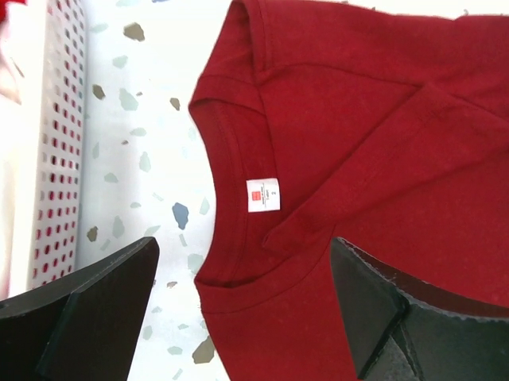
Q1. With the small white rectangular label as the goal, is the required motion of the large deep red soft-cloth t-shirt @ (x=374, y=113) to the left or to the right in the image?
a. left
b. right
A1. a

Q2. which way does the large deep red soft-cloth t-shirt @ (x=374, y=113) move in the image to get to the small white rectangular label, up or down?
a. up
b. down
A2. b

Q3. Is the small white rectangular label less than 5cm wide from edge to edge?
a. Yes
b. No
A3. a

